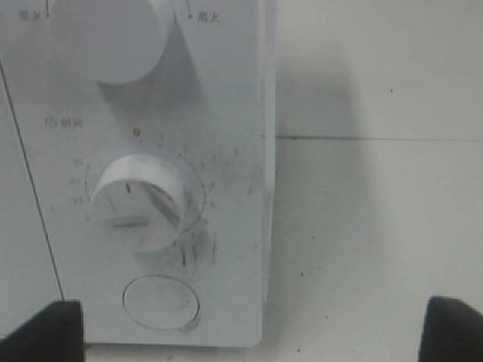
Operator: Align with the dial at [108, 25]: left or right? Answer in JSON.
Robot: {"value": "left"}
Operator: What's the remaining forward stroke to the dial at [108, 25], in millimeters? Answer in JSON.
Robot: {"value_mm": 92}
